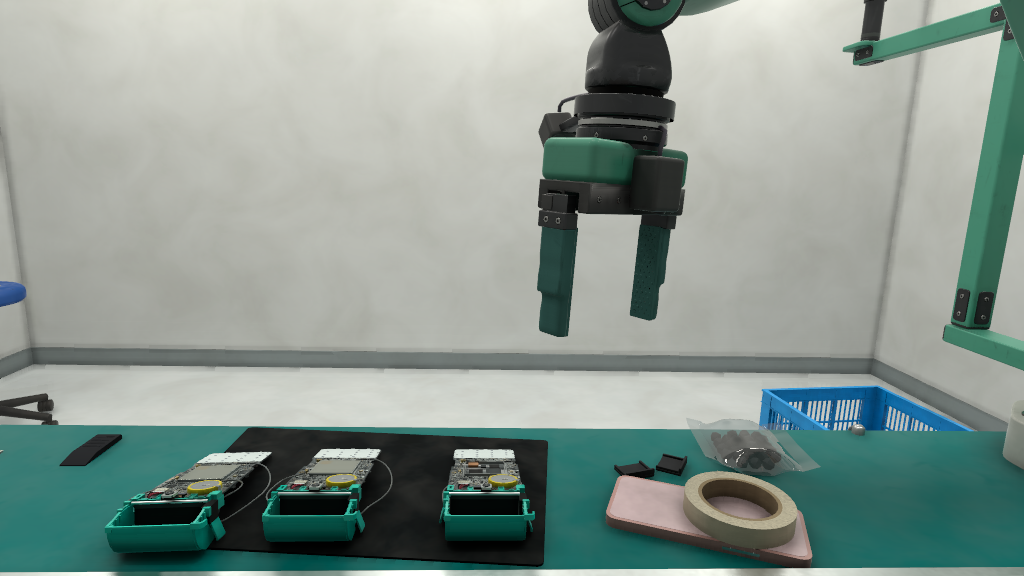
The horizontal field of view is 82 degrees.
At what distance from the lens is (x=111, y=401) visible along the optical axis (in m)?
2.546

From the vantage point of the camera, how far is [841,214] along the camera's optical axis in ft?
9.907

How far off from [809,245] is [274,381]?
9.123 ft

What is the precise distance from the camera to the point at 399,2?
8.948ft

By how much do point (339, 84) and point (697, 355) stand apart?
89.41 inches

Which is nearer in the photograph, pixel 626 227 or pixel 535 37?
pixel 535 37

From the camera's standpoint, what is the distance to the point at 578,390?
2.831m

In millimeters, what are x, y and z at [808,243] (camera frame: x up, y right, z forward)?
(231, 1537, 3042)

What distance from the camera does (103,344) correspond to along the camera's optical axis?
2.979m

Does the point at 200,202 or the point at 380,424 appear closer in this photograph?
the point at 380,424

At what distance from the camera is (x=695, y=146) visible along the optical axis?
9.574 feet

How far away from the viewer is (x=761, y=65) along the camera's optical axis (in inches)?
112.45

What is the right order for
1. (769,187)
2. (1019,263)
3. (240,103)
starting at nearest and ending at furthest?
1. (1019,263)
2. (240,103)
3. (769,187)

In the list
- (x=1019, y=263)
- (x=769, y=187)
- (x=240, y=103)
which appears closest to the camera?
(x=1019, y=263)

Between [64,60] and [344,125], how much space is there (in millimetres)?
1295

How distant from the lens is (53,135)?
2773mm

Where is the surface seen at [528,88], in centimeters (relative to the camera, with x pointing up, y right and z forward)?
(96.1, 8.0, 282.8)

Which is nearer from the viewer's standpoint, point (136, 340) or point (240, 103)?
point (240, 103)

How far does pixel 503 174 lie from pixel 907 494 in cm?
251.7

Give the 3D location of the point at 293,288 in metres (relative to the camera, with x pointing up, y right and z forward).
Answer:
(-0.003, -1.105, 2.967)

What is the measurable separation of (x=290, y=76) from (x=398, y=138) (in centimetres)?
57.0

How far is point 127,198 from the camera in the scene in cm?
284.4

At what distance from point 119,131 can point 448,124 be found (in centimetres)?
155.5
